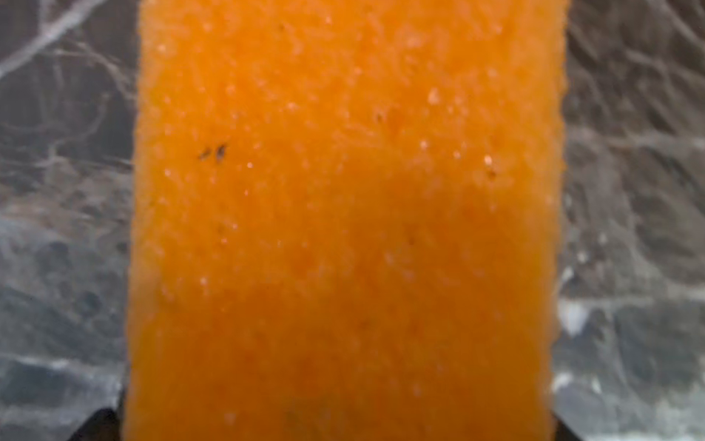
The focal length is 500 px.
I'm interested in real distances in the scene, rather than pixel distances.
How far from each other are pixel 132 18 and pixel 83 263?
0.154 feet

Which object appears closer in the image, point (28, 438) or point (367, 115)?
point (367, 115)

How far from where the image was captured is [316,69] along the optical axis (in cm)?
7.5

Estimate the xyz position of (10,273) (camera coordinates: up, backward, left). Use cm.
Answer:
(-1.0, -9.7, 6.8)

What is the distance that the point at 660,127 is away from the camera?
0.102 metres

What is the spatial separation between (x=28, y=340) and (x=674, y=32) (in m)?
0.141

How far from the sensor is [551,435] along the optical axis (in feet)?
0.291

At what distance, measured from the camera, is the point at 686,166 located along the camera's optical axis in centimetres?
10.4

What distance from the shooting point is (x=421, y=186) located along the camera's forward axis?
79 mm

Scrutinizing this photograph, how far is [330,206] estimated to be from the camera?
78 mm

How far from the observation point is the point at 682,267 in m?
0.106

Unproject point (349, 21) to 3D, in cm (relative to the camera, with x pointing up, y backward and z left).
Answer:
(2.9, -7.5, 0.1)

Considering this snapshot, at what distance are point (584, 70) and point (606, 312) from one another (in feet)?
0.148

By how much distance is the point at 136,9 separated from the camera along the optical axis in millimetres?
93

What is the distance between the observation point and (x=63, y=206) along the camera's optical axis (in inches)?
3.78

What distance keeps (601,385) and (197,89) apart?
0.094 meters

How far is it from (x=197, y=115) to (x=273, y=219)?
0.019 meters

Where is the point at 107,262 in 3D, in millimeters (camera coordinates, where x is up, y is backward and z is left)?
(-7, -98, 49)

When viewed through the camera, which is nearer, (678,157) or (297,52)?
(297,52)

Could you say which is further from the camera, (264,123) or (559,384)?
(559,384)

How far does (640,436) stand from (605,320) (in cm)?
2.2
